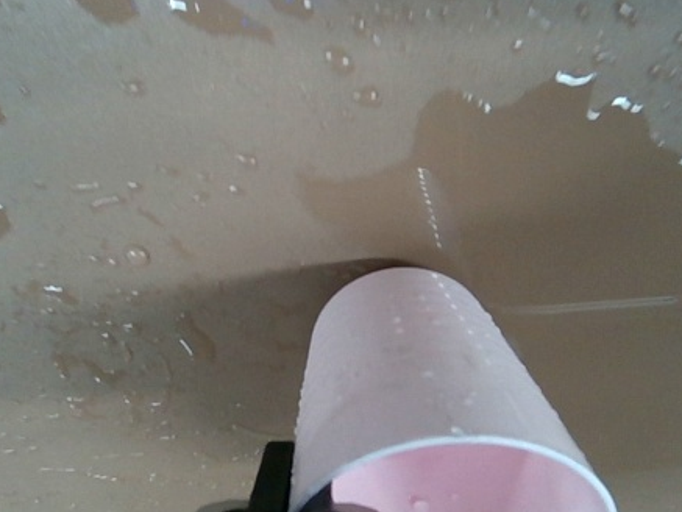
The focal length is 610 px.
The scene depth at the spot at pixel (89,67) is 17 centimeters.
The extra depth of the spot at pixel (500,481) over the spot at pixel (322,436) is 4 centimeters.
The camera sees the spot at pixel (245,245) at a depth of 19 centimeters.
The range from the camera to the spot at pixel (167,281) is 20 centimeters.
The spot at pixel (280,288) is at a depth of 20 centimeters.
The distance between the lens and the spot at pixel (406,170) is 18 centimeters.
The distance of the spot at pixel (406,170) from the spot at pixel (322,436) is about 9 centimeters.
